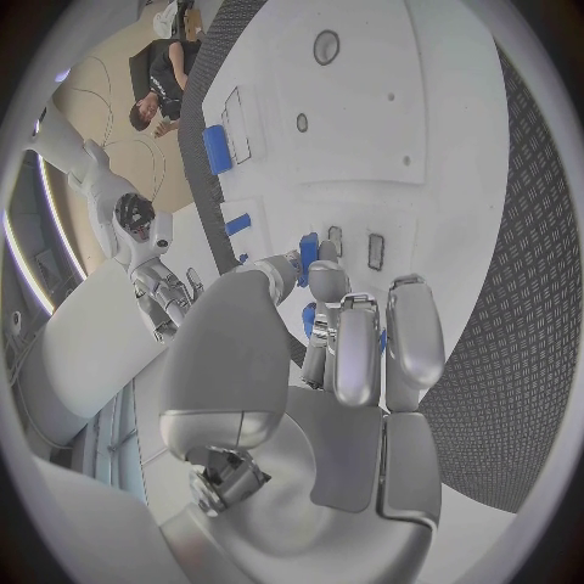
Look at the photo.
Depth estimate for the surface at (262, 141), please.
14.2 centimetres, roughly.

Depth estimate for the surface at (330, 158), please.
9.9 centimetres, roughly.

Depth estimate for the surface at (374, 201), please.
9.5 centimetres, roughly.

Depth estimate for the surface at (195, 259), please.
141.5 centimetres, roughly.

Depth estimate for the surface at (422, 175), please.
6.3 centimetres, roughly.

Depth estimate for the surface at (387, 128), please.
6.5 centimetres, roughly.

